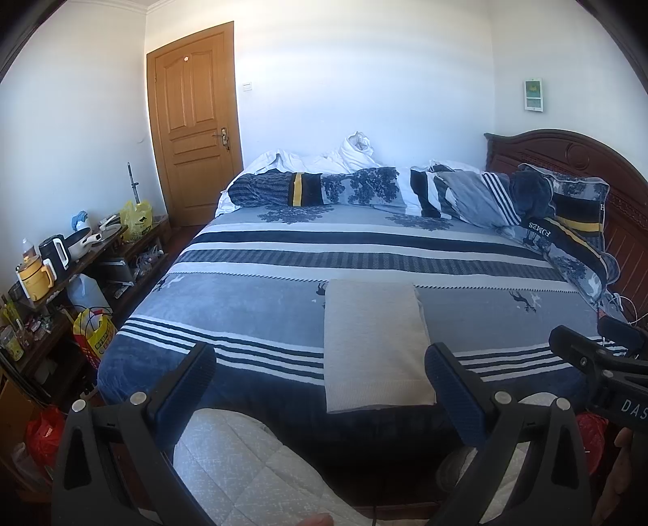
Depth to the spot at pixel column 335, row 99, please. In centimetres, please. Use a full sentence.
Relative to the camera, the spot at pixel column 335, row 99 sits at a depth of 167.6cm.
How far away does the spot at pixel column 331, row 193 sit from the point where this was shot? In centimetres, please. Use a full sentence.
From the viewpoint of this photo, the spot at pixel column 331, row 193 is 119.8cm away.
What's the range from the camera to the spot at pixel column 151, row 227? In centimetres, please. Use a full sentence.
In this image, the depth of the spot at pixel column 151, row 227 is roughly 146.8cm.
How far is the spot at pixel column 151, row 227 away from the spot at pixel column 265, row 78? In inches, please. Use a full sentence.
distance from the spot at pixel column 151, row 227 to the spot at pixel column 265, row 78 is roughly 59.1in
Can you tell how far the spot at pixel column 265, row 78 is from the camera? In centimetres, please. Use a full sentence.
The spot at pixel column 265, row 78 lies at roughly 157.9cm from the camera.
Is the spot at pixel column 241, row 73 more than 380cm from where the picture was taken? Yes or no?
no
